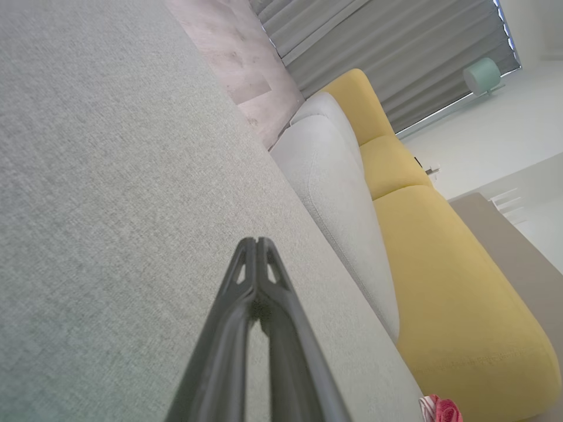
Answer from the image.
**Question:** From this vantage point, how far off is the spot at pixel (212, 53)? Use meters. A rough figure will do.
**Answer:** 1.49 meters

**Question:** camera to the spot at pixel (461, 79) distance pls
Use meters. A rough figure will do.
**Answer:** 3.27 meters

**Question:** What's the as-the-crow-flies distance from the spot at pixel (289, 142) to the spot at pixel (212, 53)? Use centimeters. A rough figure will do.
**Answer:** 78 centimeters

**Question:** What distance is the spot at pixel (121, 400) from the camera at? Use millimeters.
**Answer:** 112 millimeters

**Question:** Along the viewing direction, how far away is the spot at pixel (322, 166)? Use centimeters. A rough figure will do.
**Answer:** 83 centimeters

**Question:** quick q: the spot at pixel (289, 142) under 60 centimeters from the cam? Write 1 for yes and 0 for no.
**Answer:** 0

